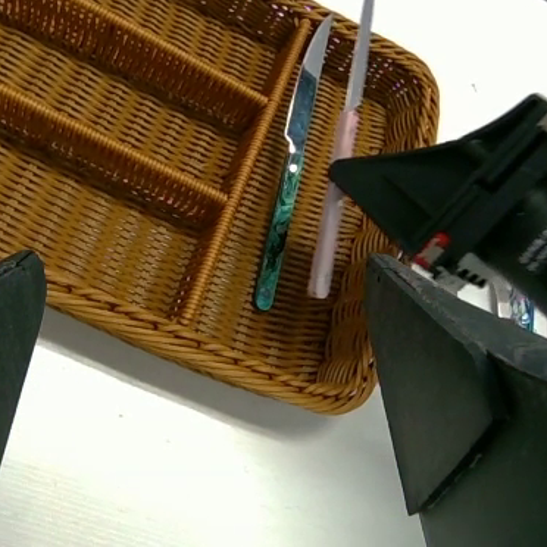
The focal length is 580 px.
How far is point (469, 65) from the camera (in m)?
0.571
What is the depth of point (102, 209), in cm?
39.9
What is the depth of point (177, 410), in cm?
37.4
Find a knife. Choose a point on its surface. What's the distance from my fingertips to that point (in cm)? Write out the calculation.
Where the fingertips would meet: at (202, 264), depth: about 14.9 cm
Knife: at (303, 97), depth: about 43.6 cm
Forward = object depth - fingertip depth = 43.6 - 14.9 = 28.7 cm
Right of the fingertips: about 6.6 cm
Down from the fingertips: about -9.4 cm
Distance = sqrt(forward^2 + right^2 + down^2) = sqrt(28.7^2 + 6.6^2 + (-9.4)^2) = 30.9 cm
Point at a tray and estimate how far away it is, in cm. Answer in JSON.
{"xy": [49, 75], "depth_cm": 42.2}
